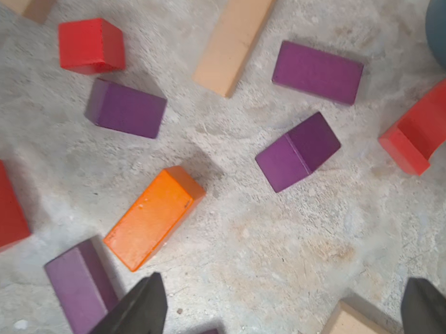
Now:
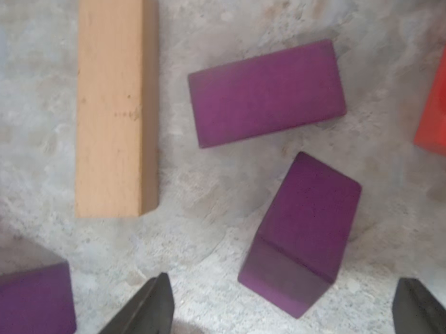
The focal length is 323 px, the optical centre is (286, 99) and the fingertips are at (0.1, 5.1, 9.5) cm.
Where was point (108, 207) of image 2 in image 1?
[210, 84]
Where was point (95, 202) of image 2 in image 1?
[204, 77]
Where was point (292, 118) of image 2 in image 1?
[323, 93]
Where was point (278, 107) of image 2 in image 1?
[320, 83]
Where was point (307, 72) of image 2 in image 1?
[343, 74]
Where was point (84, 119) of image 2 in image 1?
[216, 32]
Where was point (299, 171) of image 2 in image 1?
[313, 121]
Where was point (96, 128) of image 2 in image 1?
[222, 40]
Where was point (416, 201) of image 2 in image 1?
[363, 168]
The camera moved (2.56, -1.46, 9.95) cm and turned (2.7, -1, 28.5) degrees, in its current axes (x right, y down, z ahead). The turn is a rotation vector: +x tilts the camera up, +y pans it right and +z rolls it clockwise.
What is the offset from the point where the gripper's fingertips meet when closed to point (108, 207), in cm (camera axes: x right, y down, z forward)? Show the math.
Same point in image 1: (210, 84)
Lens distortion: small
Without the rotation = (210, 84) rotated by (-2.7, 1, -28.5) degrees = (221, 135)
Shift in x = 221 − 108 = 113 px
Pixels from centre = 221 − 286 = -65 px
Depth = (focal length × move right − pixels from centre × move ahead) / shift = (323 × 2.56 − (-65) × 9.95) / 113 = (826.88 − (-646.75)) / 113 = 1473.63 / 113 = 13.0 cm
Right of the camera ≈ -7.2 cm
Down from the camera ≈ 4.1 cm
Offset = (right, down, depth) − fingertips = (-7.2, 4.1, 13.0) − (0.1, 5.1, 9.5) = (-7.3, -1.0, 3.5) cm
If I closed now, would that point be between the fingertips? no
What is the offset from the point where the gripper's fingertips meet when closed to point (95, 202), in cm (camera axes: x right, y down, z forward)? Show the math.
Same point in image 1: (204, 77)
Lens distortion: small
Without the rotation = (204, 77) rotated by (-2.7, 1, -28.5) degrees = (213, 132)
Shift in x = 213 − 95 = 118 px
Pixels from centre = 213 − 286 = -73 px
Depth = (focal length × move right − pixels from centre × move ahead) / shift = (323 × 2.56 − (-73) × 9.95) / 118 = (826.88 − (-726.35)) / 118 = 1553.23 / 118 = 13.2 cm
Right of the camera ≈ -7.9 cm
Down from the camera ≈ 3.9 cm
Offset = (right, down, depth) − fingertips = (-7.9, 3.9, 13.2) − (0.1, 5.1, 9.5) = (-8.0, -1.2, 3.7) cm
If I closed now, would that point be between the fingertips? no
